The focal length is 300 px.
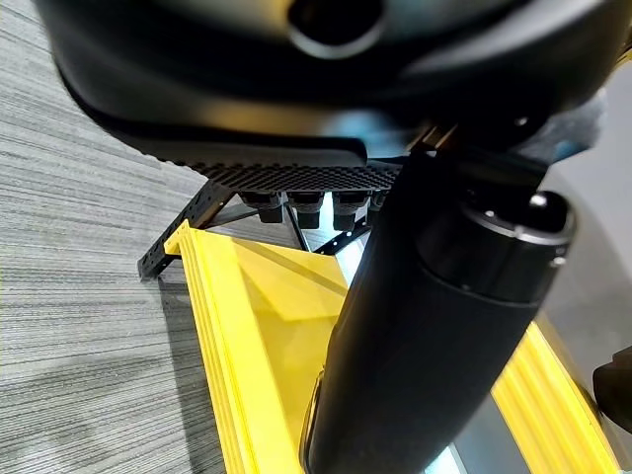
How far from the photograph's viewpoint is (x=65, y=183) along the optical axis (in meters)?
0.628

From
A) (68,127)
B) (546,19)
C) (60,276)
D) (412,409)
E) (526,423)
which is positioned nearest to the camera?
(546,19)

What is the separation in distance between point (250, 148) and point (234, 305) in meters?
0.510

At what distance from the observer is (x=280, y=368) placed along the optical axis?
535mm

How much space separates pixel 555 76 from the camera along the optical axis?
4.5 cm

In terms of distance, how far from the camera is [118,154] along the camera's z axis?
0.759 metres

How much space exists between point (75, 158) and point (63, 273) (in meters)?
0.289

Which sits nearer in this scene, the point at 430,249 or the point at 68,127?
the point at 430,249

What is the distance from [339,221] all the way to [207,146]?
0.099 metres

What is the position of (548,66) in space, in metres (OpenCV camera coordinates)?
(0.032, -0.026, 0.043)

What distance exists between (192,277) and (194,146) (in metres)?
0.533

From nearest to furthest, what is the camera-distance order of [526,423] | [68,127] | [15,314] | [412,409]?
[412,409]
[526,423]
[15,314]
[68,127]

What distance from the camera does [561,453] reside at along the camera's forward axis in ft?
0.780

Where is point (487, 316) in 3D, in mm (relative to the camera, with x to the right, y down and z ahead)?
(43, 19, 81)

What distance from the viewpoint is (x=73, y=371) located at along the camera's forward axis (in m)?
0.488

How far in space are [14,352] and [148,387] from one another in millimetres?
206

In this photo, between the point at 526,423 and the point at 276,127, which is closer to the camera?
the point at 276,127

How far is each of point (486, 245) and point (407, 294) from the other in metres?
0.025

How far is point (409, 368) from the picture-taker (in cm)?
9.4

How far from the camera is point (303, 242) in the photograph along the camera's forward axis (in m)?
1.077

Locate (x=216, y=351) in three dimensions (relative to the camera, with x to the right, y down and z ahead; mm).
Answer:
(-178, 164, 481)

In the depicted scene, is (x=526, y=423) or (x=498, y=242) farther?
(x=526, y=423)

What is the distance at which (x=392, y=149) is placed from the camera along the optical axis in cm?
6.6
